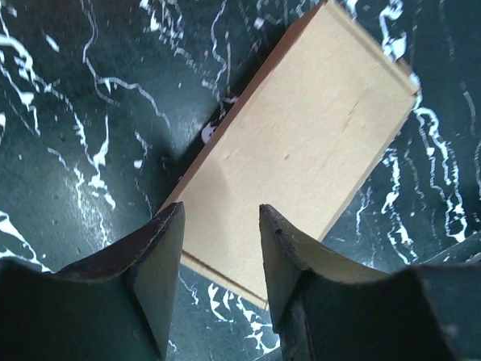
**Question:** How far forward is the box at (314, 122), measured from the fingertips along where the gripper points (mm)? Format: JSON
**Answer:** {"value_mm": 69}

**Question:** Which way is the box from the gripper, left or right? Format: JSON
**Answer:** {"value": "right"}

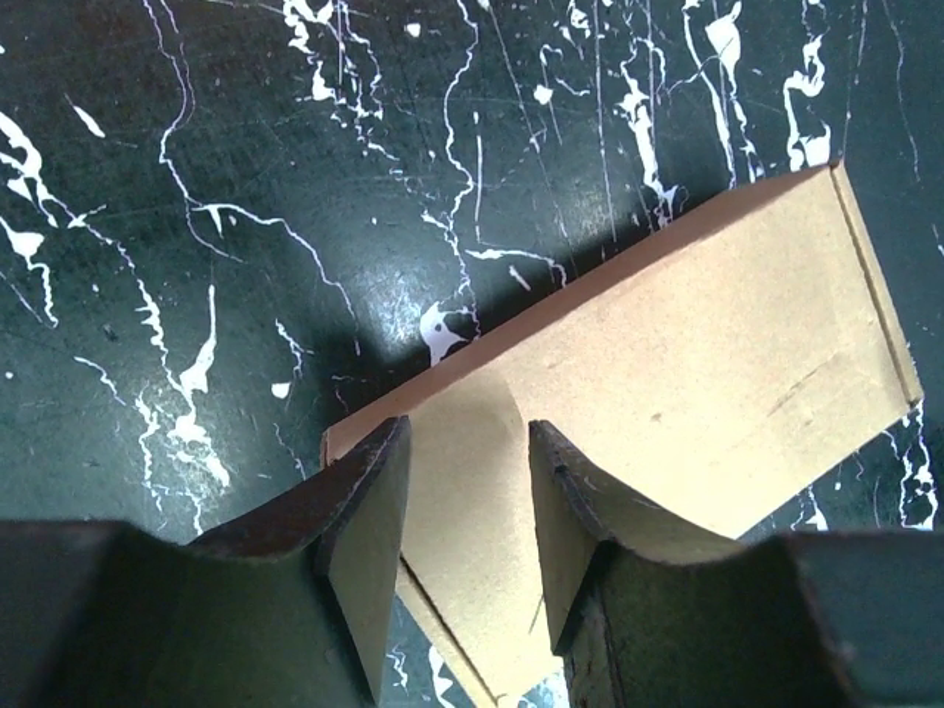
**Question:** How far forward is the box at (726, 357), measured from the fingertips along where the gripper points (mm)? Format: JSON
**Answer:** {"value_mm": 33}

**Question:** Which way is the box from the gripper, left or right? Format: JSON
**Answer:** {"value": "right"}

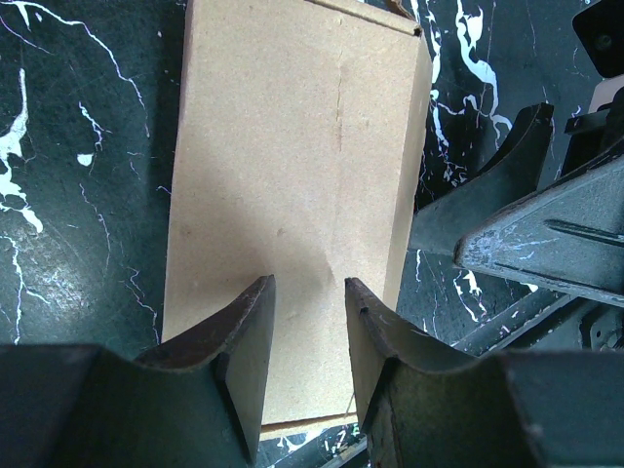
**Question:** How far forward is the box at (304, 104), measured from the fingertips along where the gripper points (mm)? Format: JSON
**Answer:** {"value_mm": 49}

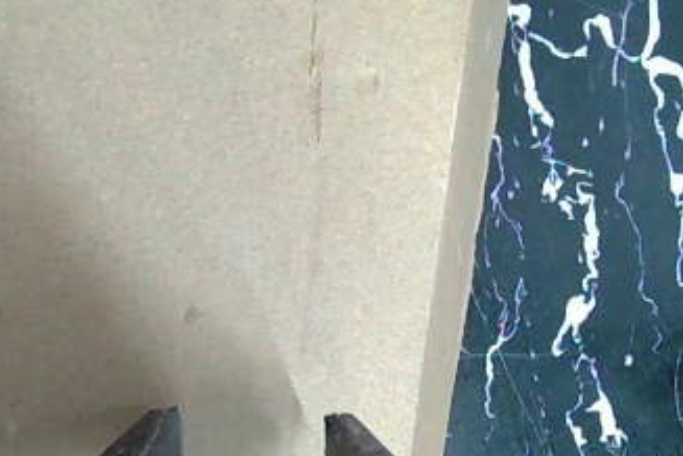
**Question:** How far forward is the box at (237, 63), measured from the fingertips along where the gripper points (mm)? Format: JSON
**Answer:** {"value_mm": 47}

